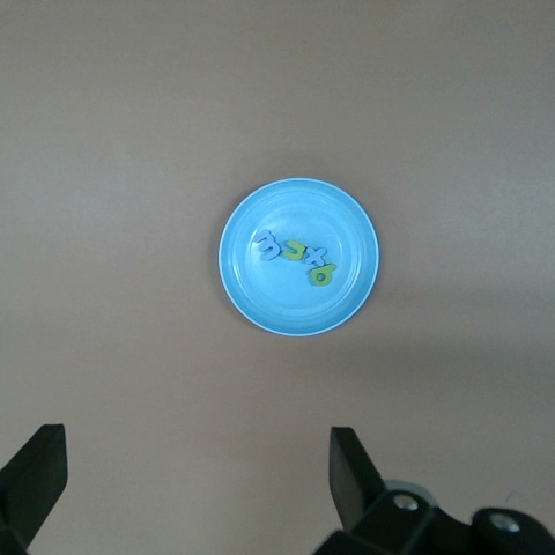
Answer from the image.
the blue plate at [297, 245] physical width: 0.200 m.
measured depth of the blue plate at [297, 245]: 0.578 m.
